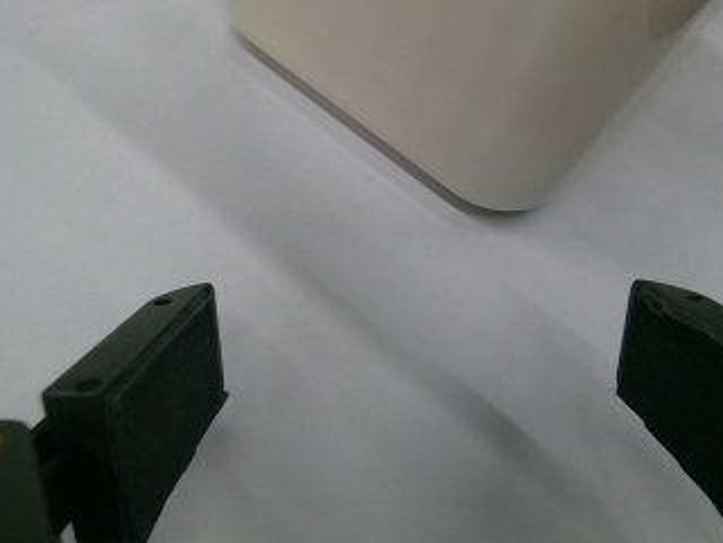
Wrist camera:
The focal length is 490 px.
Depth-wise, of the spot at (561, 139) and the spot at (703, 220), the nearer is the spot at (561, 139).
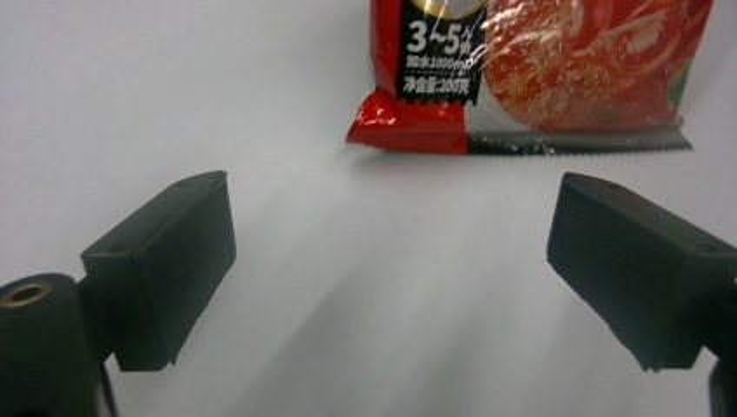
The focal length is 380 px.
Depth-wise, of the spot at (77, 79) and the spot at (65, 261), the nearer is the spot at (65, 261).
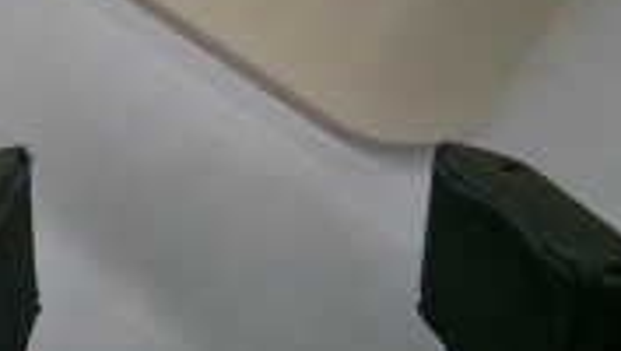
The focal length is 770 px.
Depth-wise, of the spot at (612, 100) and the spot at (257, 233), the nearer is the spot at (257, 233).
